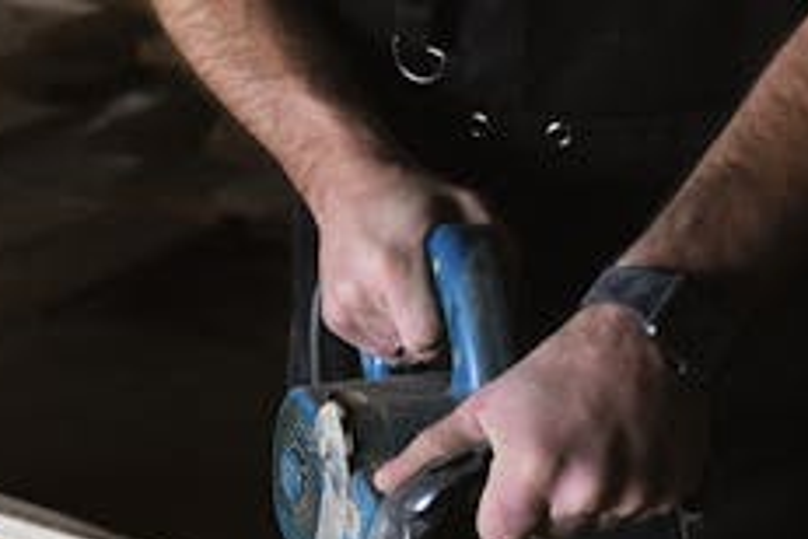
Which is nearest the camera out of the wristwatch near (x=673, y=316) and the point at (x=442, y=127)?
The wristwatch near (x=673, y=316), it seems.

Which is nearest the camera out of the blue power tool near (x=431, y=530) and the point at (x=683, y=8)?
The blue power tool near (x=431, y=530), it seems.

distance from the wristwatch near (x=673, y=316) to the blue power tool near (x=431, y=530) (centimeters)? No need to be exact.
roughly 17 centimeters

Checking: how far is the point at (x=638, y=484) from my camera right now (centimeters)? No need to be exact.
Depth: 134 centimeters.

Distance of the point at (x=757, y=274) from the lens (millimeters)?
Maybe 1471 millimeters.

